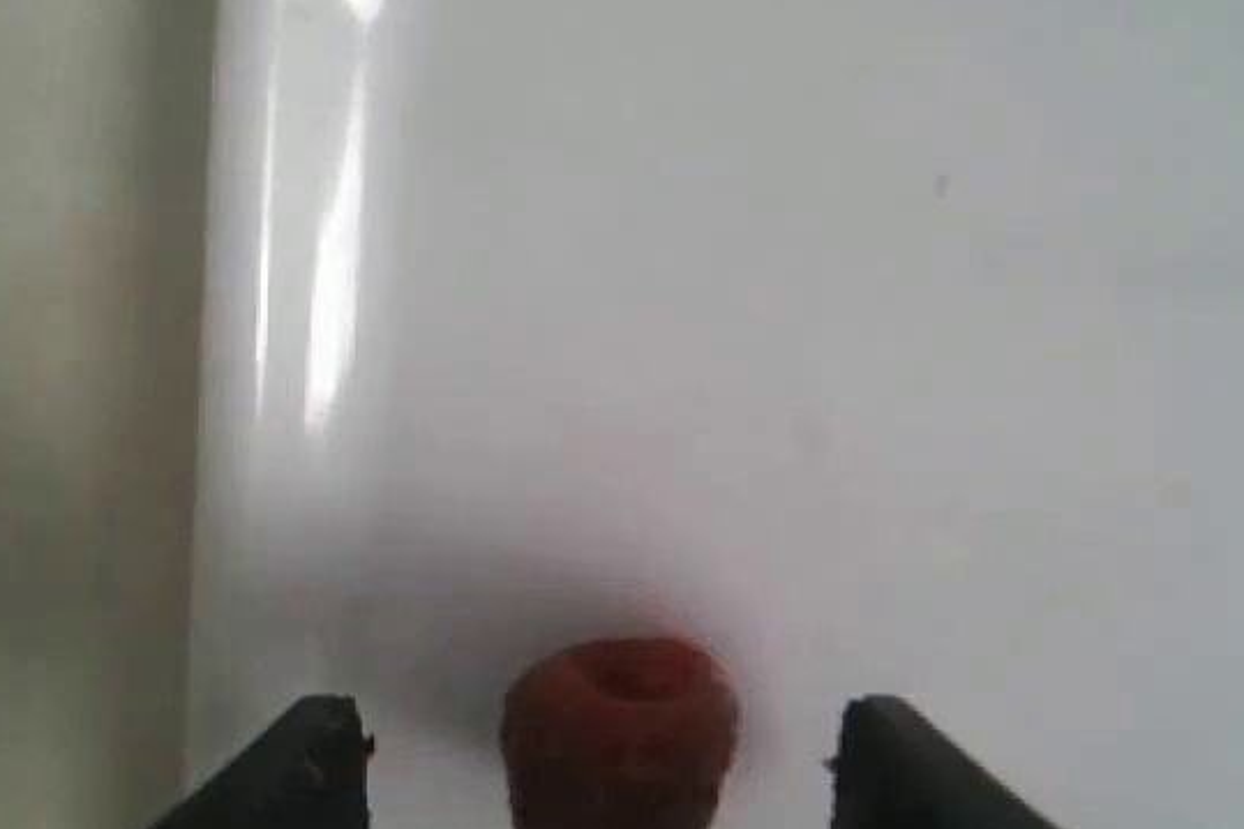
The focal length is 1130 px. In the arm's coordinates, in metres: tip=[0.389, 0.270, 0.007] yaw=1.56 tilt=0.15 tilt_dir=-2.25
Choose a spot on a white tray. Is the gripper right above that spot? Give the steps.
White tray: pixel (843, 317)
Spot straight below the gripper: (610, 783)
Error right in the image ≈ 0.023 m
Error up in the image ≈ 0.047 m
Image right, in the arm's axes = (cos(yaw), sin(yaw)) = (cos(1.56), sin(1.56)) = (0.011, 1.000)
Image up, in the arm's axes = (-sin(yaw), cos(yaw)) = (-1.000, 0.011)
Move = error right × image right + error up × image up = 0.023 × (0.011, 1.000) + 0.047 × (-1.000, 0.011) = (-0.047, 0.024) m
New position = tip + move = (0.389, 0.270) + (-0.047, 0.024) = (0.342, 0.294) m
Distance to move = √((-0.047)² + 0.024²) = 0.053 m
Lined up (within 0.02 m)? 0.053 ≥ 0.02, so no
